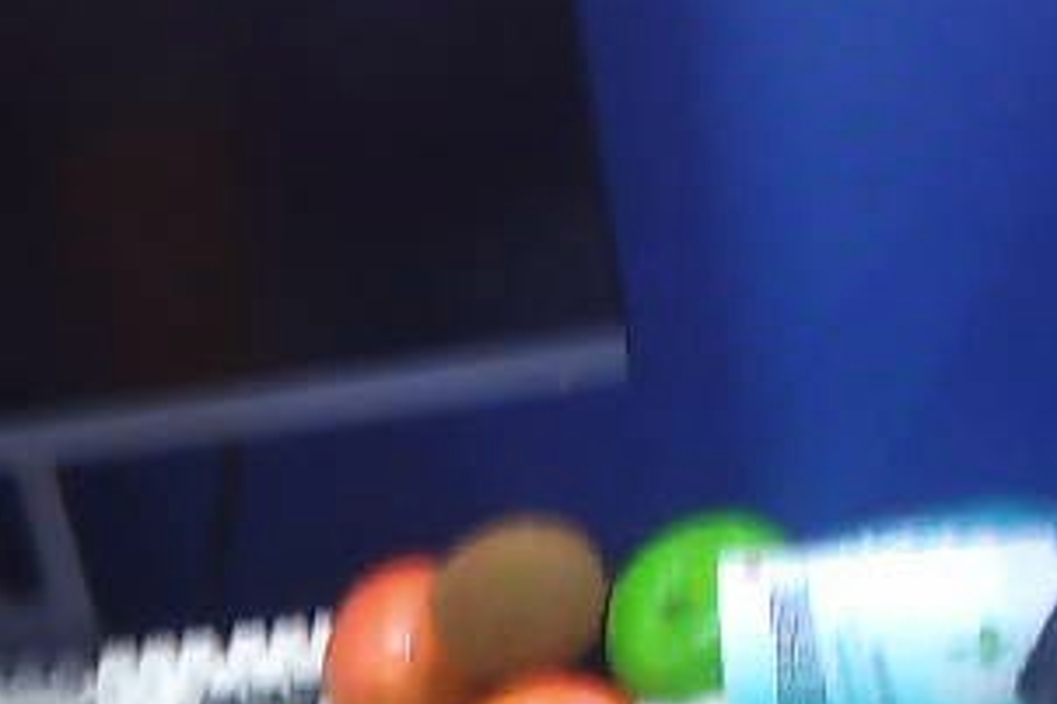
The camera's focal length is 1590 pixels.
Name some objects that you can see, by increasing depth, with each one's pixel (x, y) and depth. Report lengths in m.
- brown kiwi: [516, 597]; 0.550 m
- green apple: [663, 635]; 0.554 m

